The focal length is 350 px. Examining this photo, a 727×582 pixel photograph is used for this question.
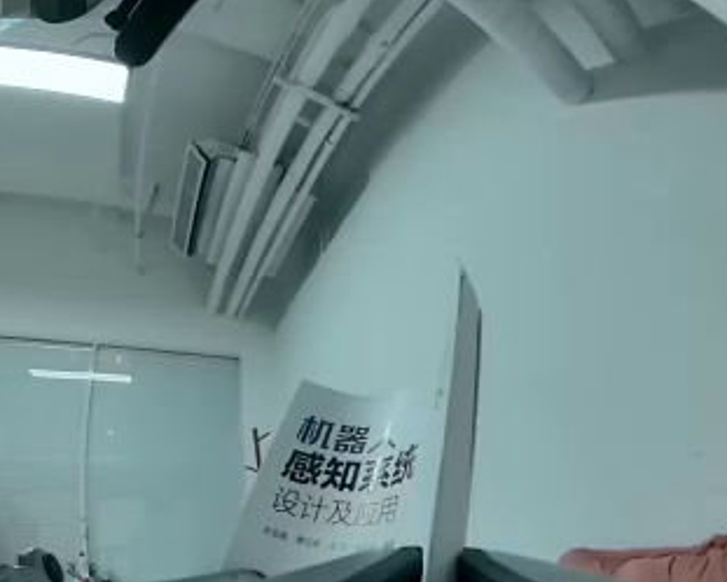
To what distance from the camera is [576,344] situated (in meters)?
0.617

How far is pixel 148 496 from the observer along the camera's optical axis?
1991 millimetres

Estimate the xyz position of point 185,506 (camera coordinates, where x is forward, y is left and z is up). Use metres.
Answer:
(2.060, 1.275, -1.358)

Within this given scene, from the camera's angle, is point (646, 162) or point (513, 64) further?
point (513, 64)

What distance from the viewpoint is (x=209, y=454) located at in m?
2.347

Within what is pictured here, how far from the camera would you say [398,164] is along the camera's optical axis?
148.7 centimetres

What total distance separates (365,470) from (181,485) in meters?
2.629

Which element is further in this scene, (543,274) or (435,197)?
(435,197)

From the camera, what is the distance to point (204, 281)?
3095 millimetres

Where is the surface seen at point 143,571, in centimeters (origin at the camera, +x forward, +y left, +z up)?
(167.8, 149.4, -161.3)

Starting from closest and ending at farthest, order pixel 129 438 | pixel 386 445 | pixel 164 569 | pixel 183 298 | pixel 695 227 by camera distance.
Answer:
pixel 386 445
pixel 695 227
pixel 164 569
pixel 129 438
pixel 183 298

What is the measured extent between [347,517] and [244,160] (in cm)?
221.7

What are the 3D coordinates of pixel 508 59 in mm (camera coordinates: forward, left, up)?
(1036, -422, 776)

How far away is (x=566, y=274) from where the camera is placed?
2.234 ft

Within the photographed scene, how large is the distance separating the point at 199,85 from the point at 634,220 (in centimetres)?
242.9

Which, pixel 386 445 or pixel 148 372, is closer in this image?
pixel 386 445

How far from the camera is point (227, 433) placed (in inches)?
98.36

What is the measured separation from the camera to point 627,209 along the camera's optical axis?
23.34 inches

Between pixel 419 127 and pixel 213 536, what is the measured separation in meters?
2.653

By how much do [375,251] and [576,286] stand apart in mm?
921

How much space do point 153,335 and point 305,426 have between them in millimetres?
2916

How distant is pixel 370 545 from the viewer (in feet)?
0.447

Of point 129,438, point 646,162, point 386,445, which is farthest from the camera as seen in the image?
point 129,438
